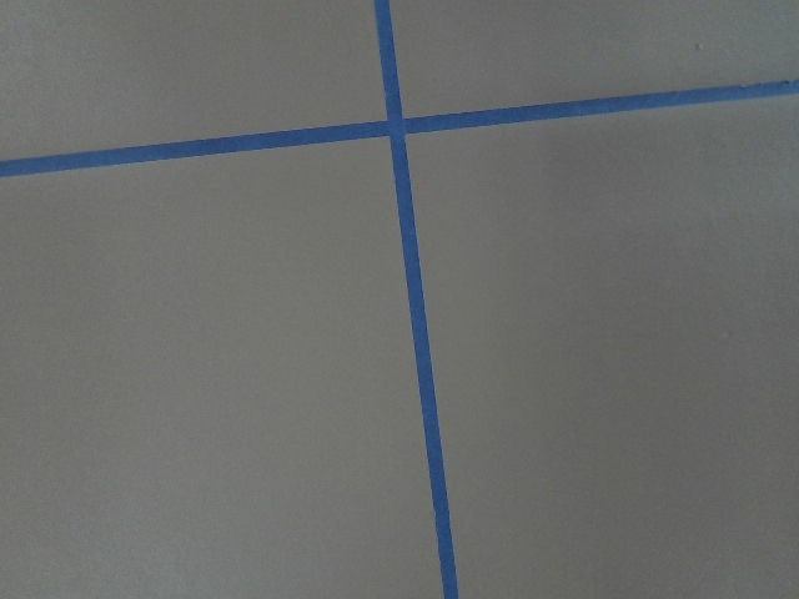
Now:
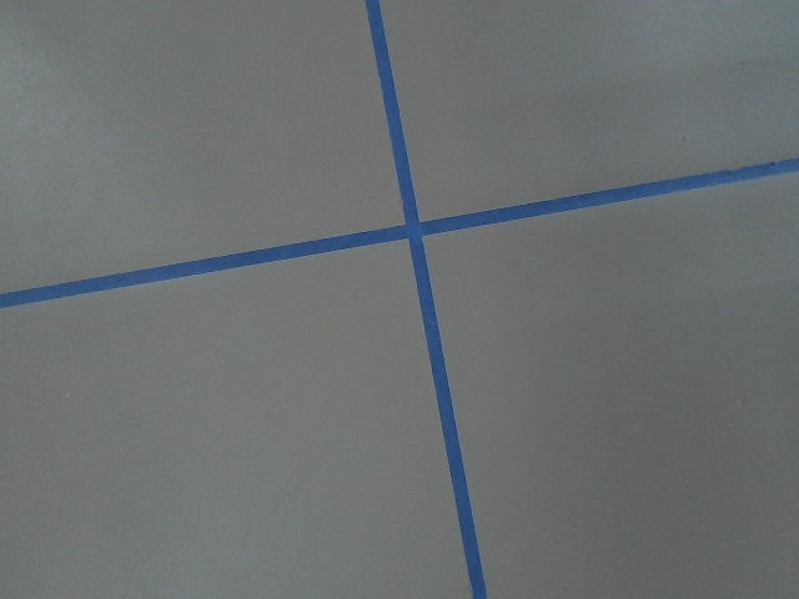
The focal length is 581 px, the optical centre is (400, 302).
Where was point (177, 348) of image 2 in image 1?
[125, 243]
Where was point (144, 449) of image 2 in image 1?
[85, 352]
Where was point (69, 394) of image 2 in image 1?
[1, 288]
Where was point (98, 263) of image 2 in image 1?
[35, 142]
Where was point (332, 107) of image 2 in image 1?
out of view
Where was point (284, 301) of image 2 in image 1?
[247, 197]
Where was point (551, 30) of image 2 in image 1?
out of view
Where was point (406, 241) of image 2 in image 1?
[387, 139]
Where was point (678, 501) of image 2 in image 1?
[655, 433]
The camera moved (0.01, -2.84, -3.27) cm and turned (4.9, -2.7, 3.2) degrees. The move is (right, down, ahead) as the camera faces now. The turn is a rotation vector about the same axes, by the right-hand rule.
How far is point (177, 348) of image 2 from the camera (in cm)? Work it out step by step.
Match in image 1: (125, 243)
Lens distortion: small
With the camera's turn undone = (125, 243) rotated by (-4.9, 2.7, -3.2) degrees = (157, 308)
Shift in y = 308 - 348 = -40 px
Pixels from centre = 308 - 302 = 6 px
Depth = (focal length * move down - pixels from centre * move ahead) / shift = (581 * (-2.84) - 6 * (-3.27)) / (-40) = (-1650.04 - (-19.62)) / (-40) = -1630.42 / (-40) = 40.8 cm
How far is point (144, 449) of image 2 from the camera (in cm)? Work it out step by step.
Match in image 1: (85, 352)
Lens distortion: small
With the camera's turn undone = (85, 352) rotated by (-4.9, 2.7, -3.2) degrees = (121, 417)
Shift in y = 417 - 449 = -32 px
Pixels from centre = 417 - 302 = 115 px
Depth = (focal length * move down - pixels from centre * move ahead) / shift = (581 * (-2.84) - 115 * (-3.27)) / (-32) = (-1650.04 - (-376.05)) / (-32) = -1273.99 / (-32) = 39.8 cm
